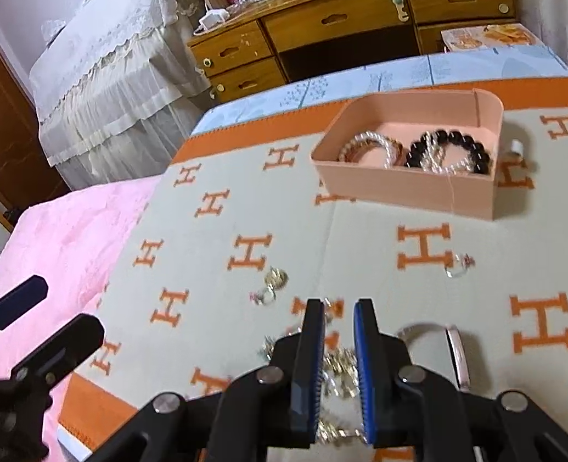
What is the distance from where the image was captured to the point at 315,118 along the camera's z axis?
1.497ft

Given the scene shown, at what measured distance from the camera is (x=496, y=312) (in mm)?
196

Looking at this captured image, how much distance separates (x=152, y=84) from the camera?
124.4 cm

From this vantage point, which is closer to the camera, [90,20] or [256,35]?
[256,35]

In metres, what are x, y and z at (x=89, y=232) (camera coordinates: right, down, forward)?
(-0.589, 0.007, 0.888)

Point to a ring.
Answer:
(460, 265)

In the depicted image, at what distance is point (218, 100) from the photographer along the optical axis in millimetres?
1349

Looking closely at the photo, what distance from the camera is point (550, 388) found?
145 millimetres

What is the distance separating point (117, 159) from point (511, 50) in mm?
1788

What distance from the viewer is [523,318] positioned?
183 mm

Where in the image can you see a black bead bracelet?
(451, 150)

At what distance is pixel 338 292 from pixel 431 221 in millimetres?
101

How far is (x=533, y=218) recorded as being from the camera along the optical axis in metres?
0.22

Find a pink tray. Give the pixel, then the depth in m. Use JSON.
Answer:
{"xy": [408, 194], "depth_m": 0.277}

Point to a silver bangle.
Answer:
[457,354]

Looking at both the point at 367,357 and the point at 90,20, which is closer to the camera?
the point at 367,357

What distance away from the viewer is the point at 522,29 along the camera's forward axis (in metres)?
0.59

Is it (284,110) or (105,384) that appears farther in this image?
(284,110)

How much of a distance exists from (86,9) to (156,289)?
176.0cm

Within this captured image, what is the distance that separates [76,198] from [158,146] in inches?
20.93

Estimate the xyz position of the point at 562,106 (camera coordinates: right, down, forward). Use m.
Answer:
(0.318, -0.147, 0.271)

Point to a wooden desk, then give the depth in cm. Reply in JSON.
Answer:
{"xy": [363, 19], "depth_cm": 89.2}
